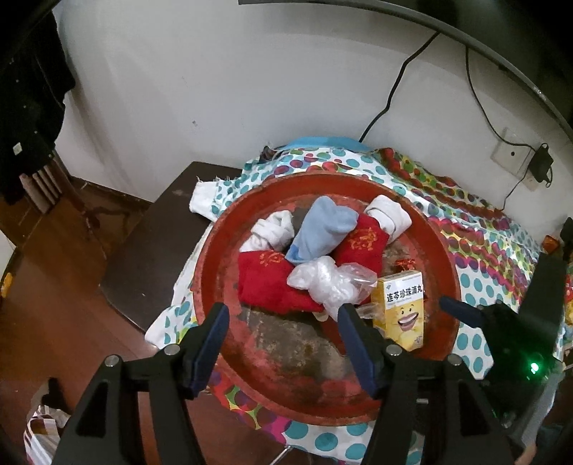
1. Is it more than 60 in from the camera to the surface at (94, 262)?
No
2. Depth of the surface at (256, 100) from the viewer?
I'd say 41.3 cm.
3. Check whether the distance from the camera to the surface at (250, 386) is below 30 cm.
Yes
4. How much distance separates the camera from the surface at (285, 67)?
It's about 32.6 cm away.
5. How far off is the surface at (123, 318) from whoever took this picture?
Around 37.6 cm.
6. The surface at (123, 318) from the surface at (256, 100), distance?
The distance is about 57.2 cm.
